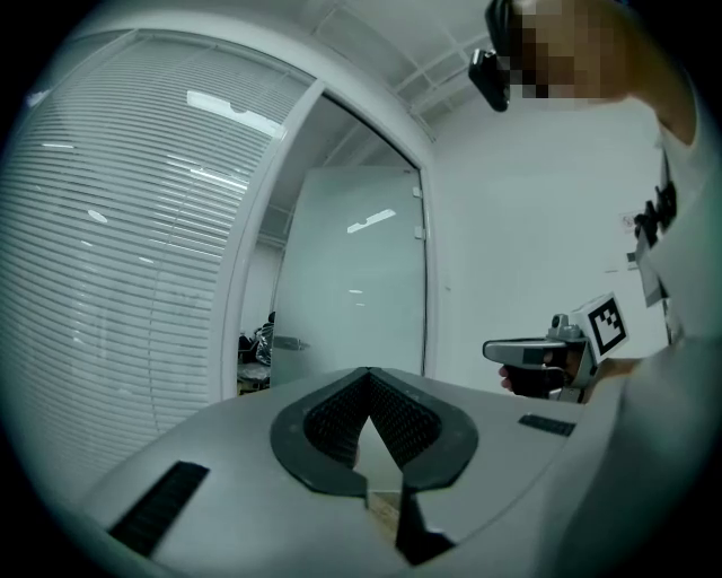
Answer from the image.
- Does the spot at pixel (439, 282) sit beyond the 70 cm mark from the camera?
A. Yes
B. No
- A
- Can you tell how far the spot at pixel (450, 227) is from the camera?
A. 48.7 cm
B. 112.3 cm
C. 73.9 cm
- B
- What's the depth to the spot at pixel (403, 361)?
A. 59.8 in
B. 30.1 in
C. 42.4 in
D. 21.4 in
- B
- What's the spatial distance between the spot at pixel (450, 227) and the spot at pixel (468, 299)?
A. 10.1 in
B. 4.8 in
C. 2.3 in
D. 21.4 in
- D
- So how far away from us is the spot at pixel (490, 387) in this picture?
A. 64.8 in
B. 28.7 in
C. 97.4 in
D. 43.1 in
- B
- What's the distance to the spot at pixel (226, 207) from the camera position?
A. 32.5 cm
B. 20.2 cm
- A
